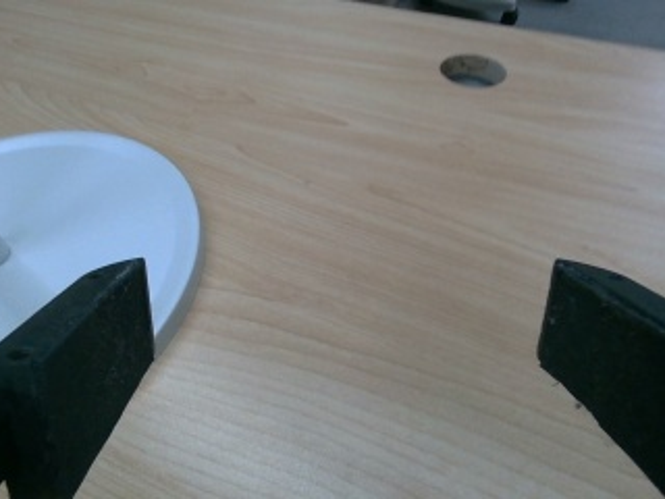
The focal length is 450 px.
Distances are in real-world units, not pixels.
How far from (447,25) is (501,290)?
27.9 centimetres

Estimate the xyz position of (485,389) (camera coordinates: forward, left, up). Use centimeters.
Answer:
(18.8, -6.2, -5.7)

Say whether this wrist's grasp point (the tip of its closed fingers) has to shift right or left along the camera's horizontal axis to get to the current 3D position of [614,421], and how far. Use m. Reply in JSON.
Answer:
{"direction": "right", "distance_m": 0.046}

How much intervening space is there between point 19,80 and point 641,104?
46.4cm

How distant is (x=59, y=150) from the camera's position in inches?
10.66

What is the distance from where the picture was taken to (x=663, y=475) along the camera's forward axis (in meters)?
0.07

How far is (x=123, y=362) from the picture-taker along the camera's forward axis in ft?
0.27

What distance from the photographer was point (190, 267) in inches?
8.43

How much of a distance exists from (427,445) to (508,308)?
0.08 meters

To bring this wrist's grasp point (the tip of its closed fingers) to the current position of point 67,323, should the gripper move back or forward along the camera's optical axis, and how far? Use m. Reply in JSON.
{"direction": "back", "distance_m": 0.046}

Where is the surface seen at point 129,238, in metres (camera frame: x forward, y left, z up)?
(0.226, 0.104, 0.006)

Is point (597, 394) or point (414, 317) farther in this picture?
point (414, 317)

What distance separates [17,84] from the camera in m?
0.34

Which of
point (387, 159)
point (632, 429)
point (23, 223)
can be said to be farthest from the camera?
point (387, 159)

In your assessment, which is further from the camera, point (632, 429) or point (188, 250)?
point (188, 250)

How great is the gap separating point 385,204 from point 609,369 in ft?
0.60

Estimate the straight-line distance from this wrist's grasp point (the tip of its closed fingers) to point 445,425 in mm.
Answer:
100

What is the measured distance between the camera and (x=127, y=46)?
37.9 cm

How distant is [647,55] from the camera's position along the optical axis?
364mm

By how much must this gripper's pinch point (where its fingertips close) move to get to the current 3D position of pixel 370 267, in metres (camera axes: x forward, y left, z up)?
(0.115, -0.017, -0.002)

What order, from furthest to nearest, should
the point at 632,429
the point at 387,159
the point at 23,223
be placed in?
the point at 387,159 > the point at 23,223 > the point at 632,429

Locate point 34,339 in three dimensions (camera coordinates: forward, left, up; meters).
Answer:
(0.062, 0.043, -0.013)

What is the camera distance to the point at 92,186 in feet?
0.82

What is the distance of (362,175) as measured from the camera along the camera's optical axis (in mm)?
272

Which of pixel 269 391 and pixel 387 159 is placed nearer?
pixel 269 391

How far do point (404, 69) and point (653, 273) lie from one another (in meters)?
0.22

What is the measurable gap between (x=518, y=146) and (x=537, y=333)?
13.6 centimetres
